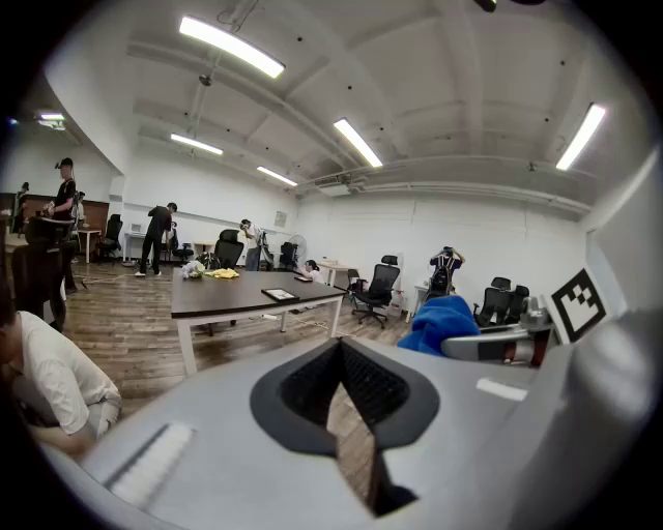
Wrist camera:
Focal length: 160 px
Relative to the spot at (284, 291), how far back does the spot at (332, 185) sit?
[A] 3.04 m
[B] 4.29 m
Answer: A
Relative to the spot at (390, 240), how far back does the spot at (270, 266) sit?
[A] 0.99 m
[B] 2.88 m
[C] 1.68 m
[D] 0.58 m
Answer: A
Relative to the spot at (410, 270), how far back does the spot at (261, 221) sit?
[A] 1.63 m
[B] 0.76 m
Answer: A
Work out how far the spot at (358, 219) is from the camera's viewpoint.
[A] 2.20 m
[B] 4.20 m
[C] 1.15 m
[D] 0.60 m
Answer: B
